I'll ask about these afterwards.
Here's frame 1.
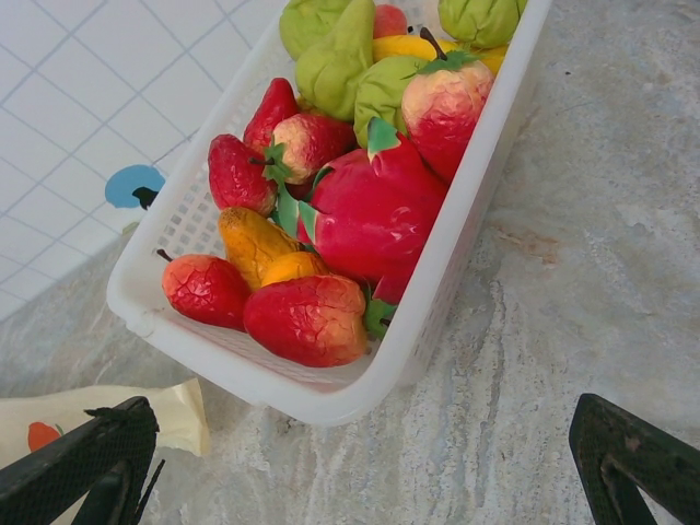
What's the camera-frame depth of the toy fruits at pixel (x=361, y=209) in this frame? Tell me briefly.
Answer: Estimated at 9.5 inches.
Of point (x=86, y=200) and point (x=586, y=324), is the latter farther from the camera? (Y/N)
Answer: N
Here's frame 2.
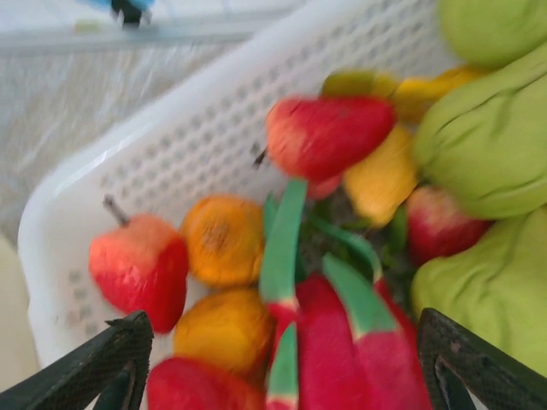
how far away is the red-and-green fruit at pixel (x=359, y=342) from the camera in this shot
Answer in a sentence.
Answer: The red-and-green fruit at pixel (x=359, y=342) sits about 5.9 inches away.
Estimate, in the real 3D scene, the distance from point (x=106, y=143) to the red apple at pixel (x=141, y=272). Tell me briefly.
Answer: Straight line: 2.9 inches.
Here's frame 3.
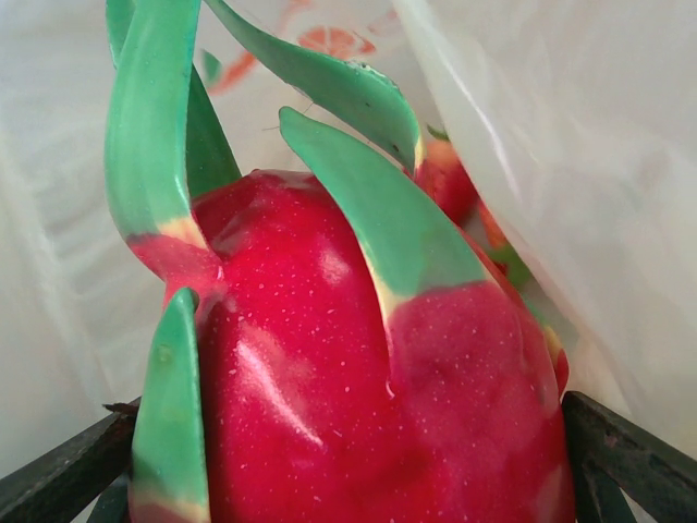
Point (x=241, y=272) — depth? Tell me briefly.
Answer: 2.7 inches.
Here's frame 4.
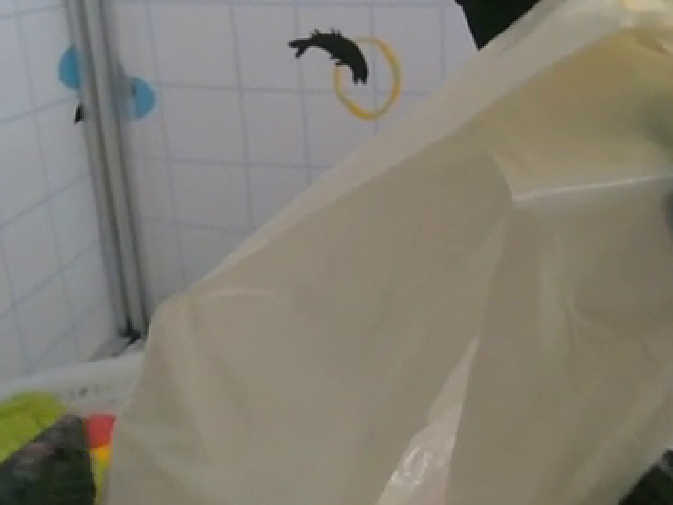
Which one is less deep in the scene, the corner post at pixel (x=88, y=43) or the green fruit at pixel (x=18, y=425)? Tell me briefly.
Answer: the green fruit
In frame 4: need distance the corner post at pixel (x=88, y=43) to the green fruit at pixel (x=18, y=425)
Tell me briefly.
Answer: Straight line: 15.8 inches.
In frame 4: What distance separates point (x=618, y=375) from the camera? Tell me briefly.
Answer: Around 2.8 inches.
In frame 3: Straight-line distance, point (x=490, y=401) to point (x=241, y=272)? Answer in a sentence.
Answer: That's roughly 1.7 inches.
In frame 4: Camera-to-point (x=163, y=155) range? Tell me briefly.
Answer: About 32.4 inches.
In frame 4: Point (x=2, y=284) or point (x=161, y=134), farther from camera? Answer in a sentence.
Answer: My answer is point (x=161, y=134).
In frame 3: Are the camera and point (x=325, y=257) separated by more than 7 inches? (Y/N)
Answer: N
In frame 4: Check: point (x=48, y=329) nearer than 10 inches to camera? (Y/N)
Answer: N
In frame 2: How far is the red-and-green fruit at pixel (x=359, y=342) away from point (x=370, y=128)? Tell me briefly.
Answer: Somewhere around 4.1 inches.
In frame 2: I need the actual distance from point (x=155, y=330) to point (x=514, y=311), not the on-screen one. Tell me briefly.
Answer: About 7.1 inches apart.
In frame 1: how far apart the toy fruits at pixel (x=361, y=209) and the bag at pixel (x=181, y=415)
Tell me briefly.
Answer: Around 7.8 inches, point to point.
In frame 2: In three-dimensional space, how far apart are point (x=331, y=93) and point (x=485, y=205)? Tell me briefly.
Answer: About 3.9 inches.
